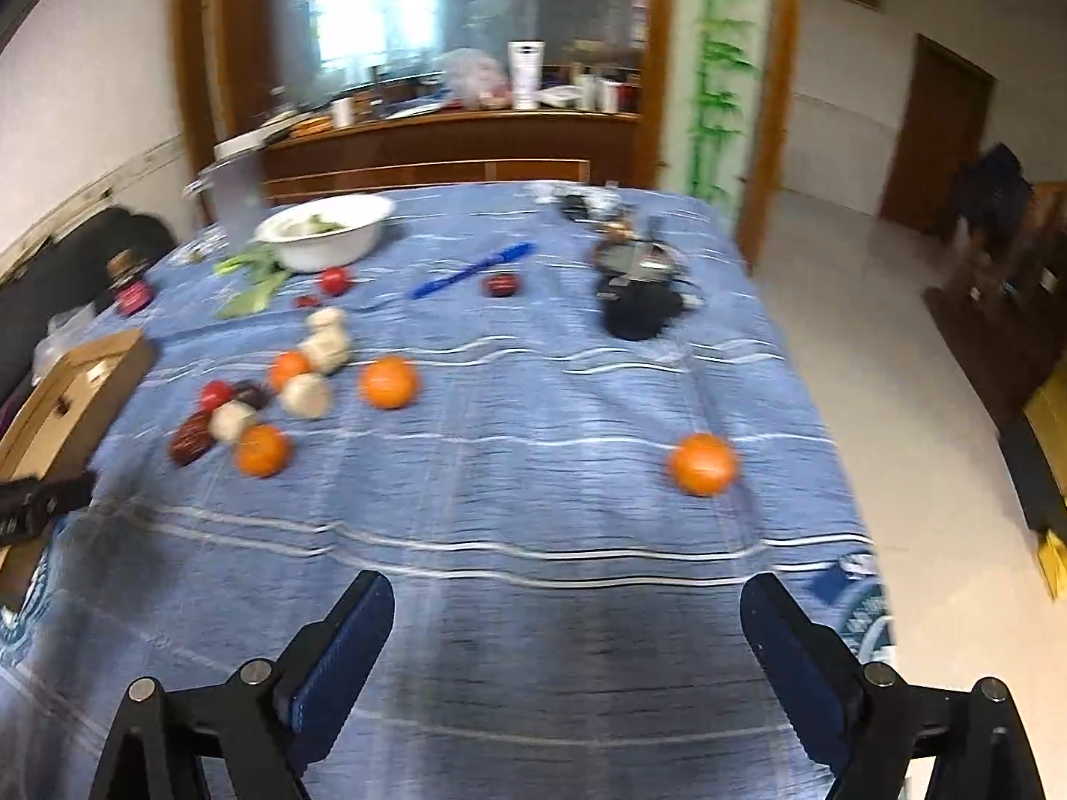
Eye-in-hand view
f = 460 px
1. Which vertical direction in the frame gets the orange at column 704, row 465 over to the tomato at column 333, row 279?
Up
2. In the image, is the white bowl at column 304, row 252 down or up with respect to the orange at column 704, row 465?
Up
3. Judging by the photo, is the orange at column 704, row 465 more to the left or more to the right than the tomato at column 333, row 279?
Right
